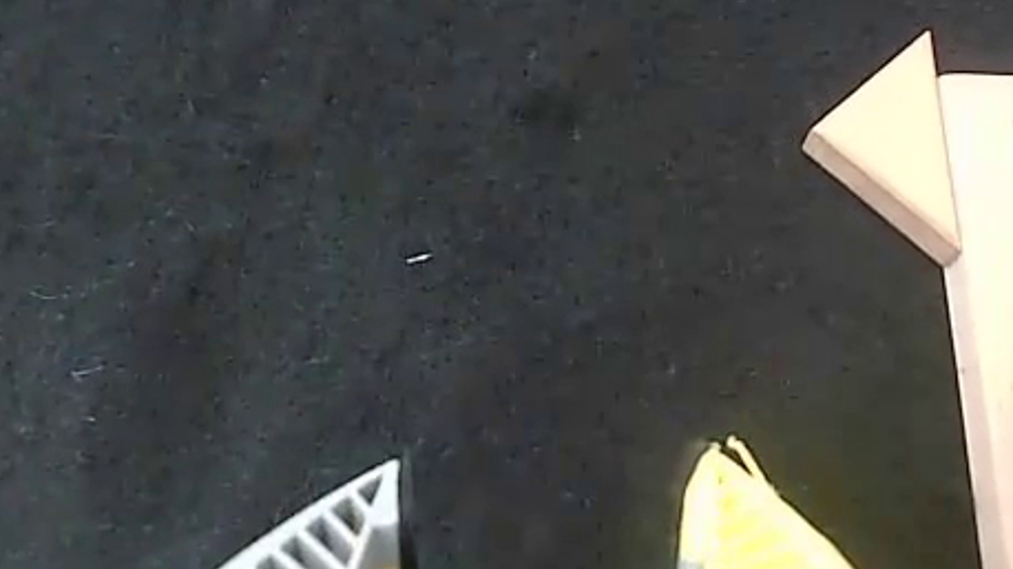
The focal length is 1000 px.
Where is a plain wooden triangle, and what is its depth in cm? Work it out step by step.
Pixel: (894, 147)
Opposite edges: (819, 164), (946, 146)
Span in the image = √((946 − 819)² + (164 − 146)²) = 128 px
Actual span ≈ 2.3 cm
Distance = focal length × actual span ÷ span in the image = 1000 × 2.3 ÷ 128 = 18.0 cm
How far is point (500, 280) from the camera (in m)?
0.186
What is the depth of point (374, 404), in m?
0.178
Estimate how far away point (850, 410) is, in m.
0.177
